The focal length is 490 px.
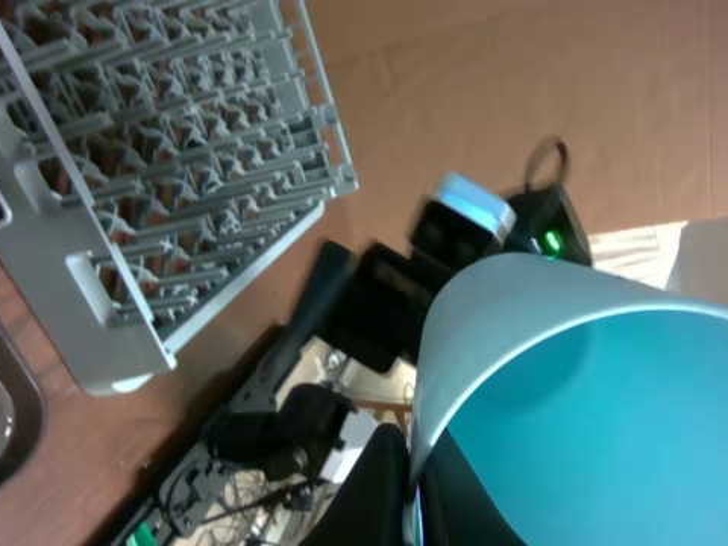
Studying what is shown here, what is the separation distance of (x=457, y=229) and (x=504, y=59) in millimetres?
669

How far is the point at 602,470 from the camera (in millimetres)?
124

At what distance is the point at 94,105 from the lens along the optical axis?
18.65 inches

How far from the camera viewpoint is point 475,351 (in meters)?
0.081

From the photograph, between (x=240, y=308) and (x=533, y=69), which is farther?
(x=533, y=69)

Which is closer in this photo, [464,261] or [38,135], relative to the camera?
[464,261]

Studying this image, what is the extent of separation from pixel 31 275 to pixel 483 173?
0.698 meters

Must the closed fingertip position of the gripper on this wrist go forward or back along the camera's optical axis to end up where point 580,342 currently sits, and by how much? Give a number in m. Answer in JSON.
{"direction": "forward", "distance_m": 0.045}

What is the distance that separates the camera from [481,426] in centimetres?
14.3

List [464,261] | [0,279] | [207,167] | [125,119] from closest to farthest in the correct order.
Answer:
[464,261], [0,279], [125,119], [207,167]

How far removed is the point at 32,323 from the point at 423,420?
0.433 meters

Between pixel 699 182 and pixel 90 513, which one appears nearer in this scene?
pixel 90 513

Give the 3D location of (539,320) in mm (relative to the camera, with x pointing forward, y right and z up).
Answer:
(76, 28, -8)

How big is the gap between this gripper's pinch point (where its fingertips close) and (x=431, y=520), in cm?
3.4

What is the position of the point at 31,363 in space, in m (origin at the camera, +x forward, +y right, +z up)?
(0.410, -0.262, -0.071)

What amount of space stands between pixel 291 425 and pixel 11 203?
29.4 cm

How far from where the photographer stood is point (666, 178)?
2.581 feet

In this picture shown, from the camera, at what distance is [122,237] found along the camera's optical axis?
498mm

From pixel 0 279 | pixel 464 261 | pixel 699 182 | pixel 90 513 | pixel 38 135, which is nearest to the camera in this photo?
pixel 464 261

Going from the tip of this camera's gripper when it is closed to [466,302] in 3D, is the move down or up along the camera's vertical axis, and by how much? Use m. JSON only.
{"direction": "up", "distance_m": 0.027}

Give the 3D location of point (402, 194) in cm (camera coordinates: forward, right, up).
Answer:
(94.7, 7.6, 15.0)

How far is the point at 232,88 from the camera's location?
1.882ft

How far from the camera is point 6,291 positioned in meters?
0.401

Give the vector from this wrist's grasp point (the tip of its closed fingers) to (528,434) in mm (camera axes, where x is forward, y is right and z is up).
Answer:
(48, 42, -14)

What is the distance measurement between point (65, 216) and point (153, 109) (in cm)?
18.9

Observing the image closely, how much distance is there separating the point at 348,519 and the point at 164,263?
1.680 feet

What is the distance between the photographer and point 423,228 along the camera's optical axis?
24.7cm
